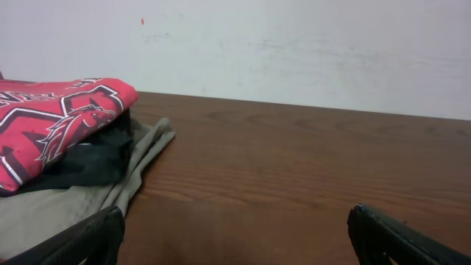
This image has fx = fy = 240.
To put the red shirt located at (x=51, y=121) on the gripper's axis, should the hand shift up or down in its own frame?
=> down
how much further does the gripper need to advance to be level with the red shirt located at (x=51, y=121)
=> 15.2 cm
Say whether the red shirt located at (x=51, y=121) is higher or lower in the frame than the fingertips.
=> higher
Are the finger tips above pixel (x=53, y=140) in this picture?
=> no
